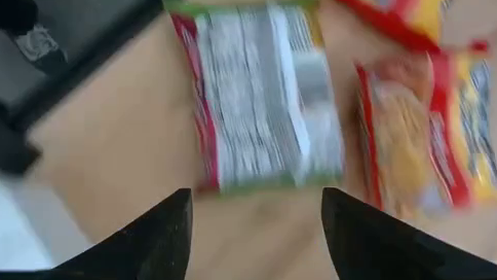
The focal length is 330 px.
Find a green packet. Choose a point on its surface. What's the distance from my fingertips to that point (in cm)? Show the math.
Where the fingertips would meet: pixel (261, 199), depth ≈ 10.9 cm
Green packet: pixel (263, 91), depth ≈ 21.0 cm
Forward = object depth - fingertip depth = 21.0 - 10.9 = 10.1 cm
Right of the fingertips ≈ 1.1 cm
Down from the fingertips ≈ -5.1 cm
Straight-line distance = √(forward² + right² + down²) = √(10.1² + 1.1² + (-5.1)²) = 11.4 cm
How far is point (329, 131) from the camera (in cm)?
22.1
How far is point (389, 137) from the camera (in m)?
0.229
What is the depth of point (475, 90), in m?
0.241
